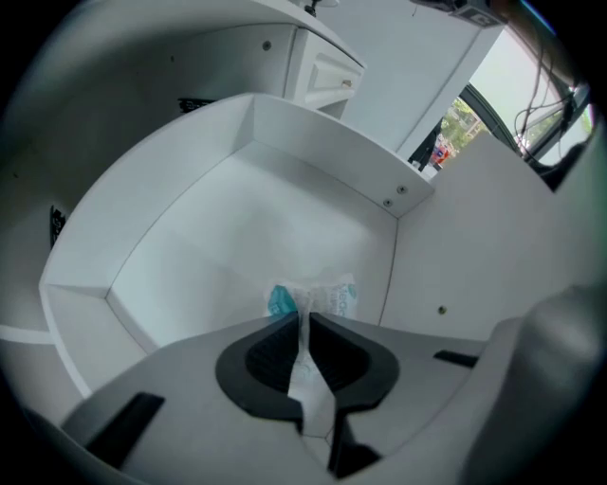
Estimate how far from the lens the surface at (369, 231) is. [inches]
7.2
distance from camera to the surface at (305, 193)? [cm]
18.0
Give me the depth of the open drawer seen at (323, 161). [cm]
18.6
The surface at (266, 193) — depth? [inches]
6.6
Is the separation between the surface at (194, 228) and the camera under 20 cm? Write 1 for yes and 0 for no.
1
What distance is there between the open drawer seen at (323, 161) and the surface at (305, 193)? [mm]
58
